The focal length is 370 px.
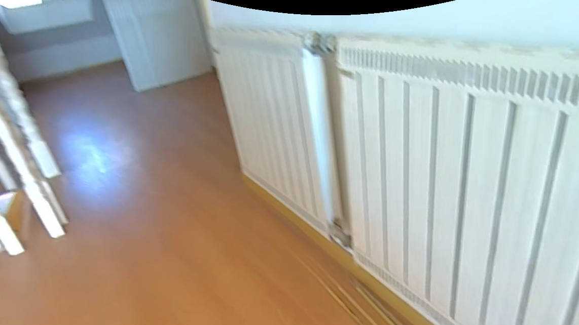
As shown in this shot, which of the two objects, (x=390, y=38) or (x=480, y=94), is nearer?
(x=480, y=94)

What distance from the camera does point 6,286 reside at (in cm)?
167.2

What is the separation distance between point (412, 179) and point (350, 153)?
191mm

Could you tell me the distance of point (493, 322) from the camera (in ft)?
2.366

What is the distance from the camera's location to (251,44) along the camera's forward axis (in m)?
1.165

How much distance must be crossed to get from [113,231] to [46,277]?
334mm

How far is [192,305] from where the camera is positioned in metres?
1.285

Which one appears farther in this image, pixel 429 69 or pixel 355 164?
pixel 355 164

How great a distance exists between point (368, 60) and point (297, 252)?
854mm

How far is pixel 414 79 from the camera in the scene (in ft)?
2.184

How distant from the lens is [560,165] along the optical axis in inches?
20.00

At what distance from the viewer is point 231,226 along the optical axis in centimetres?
162.6

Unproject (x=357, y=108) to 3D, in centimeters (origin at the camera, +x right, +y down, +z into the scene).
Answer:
(15.3, -12.1, 82.7)

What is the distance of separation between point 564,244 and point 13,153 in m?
2.007

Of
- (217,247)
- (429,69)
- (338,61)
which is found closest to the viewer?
(429,69)

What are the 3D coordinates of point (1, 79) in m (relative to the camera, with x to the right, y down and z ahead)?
(-1.668, -0.480, 2.139)

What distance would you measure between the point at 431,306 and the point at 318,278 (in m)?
0.480

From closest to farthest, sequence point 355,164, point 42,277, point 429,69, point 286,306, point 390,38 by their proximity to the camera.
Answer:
point 429,69
point 390,38
point 355,164
point 286,306
point 42,277

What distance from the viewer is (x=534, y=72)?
1.617 feet

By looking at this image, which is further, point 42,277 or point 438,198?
point 42,277

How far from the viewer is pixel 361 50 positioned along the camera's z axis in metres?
0.748

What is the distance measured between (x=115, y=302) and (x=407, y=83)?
1316 mm

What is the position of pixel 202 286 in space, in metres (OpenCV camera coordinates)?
(-0.321, 0.454, 1.355)
